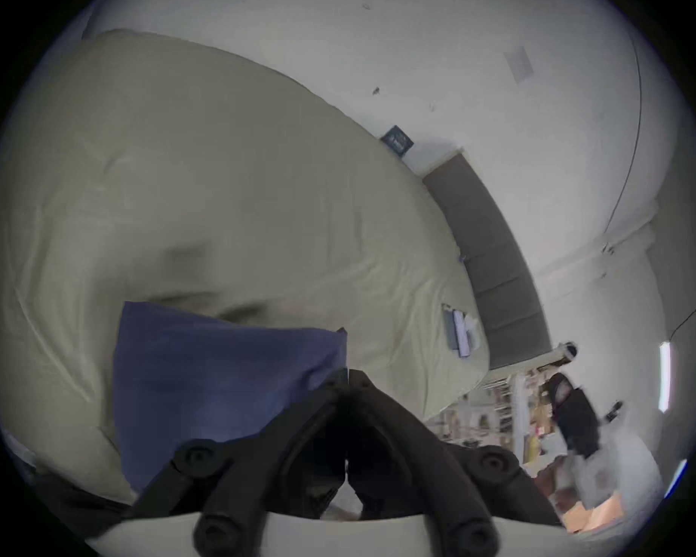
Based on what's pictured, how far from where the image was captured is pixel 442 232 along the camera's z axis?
0.865m

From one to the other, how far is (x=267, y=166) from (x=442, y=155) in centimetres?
122.8

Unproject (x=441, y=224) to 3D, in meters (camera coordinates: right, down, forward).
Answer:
(0.433, -0.253, 0.915)

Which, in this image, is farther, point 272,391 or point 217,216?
point 217,216

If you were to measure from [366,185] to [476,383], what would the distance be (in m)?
0.765

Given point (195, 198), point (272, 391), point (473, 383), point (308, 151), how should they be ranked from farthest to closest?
point (473, 383) > point (308, 151) > point (195, 198) > point (272, 391)

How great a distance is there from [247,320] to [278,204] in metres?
0.184

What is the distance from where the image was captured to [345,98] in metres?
0.788

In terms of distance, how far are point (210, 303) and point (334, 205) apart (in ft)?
0.975

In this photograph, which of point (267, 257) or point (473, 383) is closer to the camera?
point (267, 257)

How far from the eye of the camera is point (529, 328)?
631mm

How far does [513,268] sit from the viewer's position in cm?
72.5

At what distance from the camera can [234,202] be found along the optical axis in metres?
0.248

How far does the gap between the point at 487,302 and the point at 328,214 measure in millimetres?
770

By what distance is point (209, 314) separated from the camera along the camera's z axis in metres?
0.181

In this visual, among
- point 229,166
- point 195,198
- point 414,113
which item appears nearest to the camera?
point 195,198

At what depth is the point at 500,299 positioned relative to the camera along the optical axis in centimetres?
73.9

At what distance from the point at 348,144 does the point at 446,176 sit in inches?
29.06

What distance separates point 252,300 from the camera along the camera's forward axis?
22.2 cm

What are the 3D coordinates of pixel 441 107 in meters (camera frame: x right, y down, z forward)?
(0.496, -0.916, 0.833)

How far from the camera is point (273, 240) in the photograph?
27.4cm

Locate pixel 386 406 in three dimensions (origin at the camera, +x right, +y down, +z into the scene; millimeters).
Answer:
(15, 50, 74)

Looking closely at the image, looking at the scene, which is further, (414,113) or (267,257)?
(414,113)
